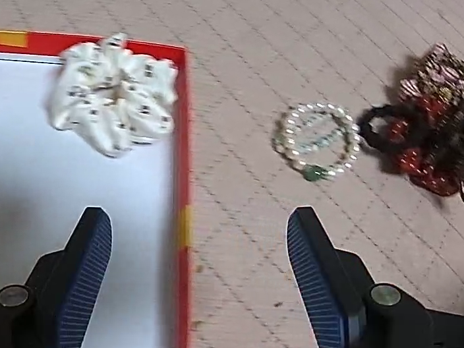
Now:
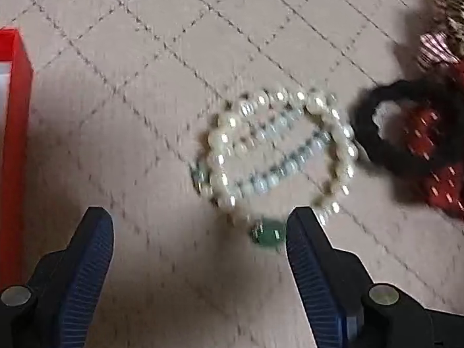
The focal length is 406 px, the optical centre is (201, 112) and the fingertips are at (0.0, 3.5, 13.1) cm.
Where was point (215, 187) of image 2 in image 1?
[285, 146]
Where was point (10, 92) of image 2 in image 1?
[182, 83]
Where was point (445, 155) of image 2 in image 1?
[409, 142]
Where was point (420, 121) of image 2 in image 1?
[396, 125]
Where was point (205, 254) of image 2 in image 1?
[278, 181]
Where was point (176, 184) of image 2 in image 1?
[264, 144]
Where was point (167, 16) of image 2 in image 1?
[256, 56]
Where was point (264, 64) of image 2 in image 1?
[310, 89]
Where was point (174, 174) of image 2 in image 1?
[262, 139]
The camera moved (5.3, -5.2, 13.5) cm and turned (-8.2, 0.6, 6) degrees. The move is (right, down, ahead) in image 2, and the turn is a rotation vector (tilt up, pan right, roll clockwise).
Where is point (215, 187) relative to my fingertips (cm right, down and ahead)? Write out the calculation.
Match in image 1: (285, 146)
Lens distortion: small
Without the rotation = (285, 146) rotated by (8.2, -0.6, -6) degrees = (281, 79)
Disparity in y = 79 - 187 = -108 px
Pixels from centre = 79 - 112 = -33 px
Depth = (focal length × move down - pixels from centre × move ahead) / disparity = (406 × (-5.2) - (-33) × 13.5) / (-108) = (-2111.2 - (-445.5)) / (-108) = -1665.7 / (-108) = 15.4 cm
Right of the camera = (x - centre x) × depth / focal length = (215 - 201) × 15.4 / 406 = 0.5 cm
Down from the camera = (y - centre y) × depth / focal length = (187 - 112) × 15.4 / 406 = 2.8 cm
Offset = (right, down, depth) - fingertips = (0.5, 2.8, 15.4) - (0.0, 3.5, 13.1) = (0.5, -0.7, 2.3) cm
Between the fingers? no
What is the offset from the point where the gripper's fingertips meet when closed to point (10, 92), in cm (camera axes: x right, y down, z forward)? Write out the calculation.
Match in image 1: (182, 83)
Lens distortion: too large to triangulate
Depth by eye ≈ 14.0 cm
Right of the camera ≈ -7.1 cm
Down from the camera ≈ -0.7 cm
Offset = (right, down, depth) - fingertips = (-7.1, -0.7, 14.0) - (0.0, 3.5, 13.1) = (-7.1, -4.2, 0.9) cm
Between the fingers? no
